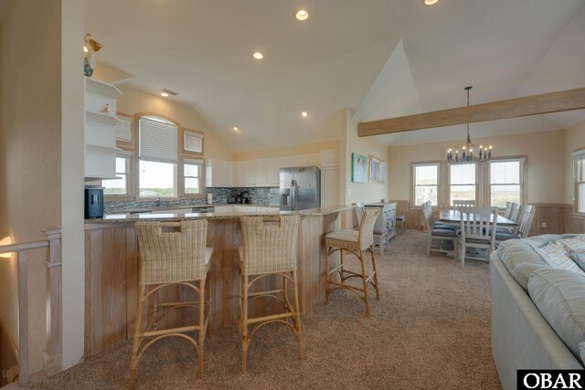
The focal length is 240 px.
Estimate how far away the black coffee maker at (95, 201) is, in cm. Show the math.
Edges: (93, 187), (93, 219)
Real span ≈ 23.9 cm
Span in pixels = 219 - 187 = 32 px
Depth = focal length * real span / span in pixels = 240 * 23.9 / 32 = 179.2 cm
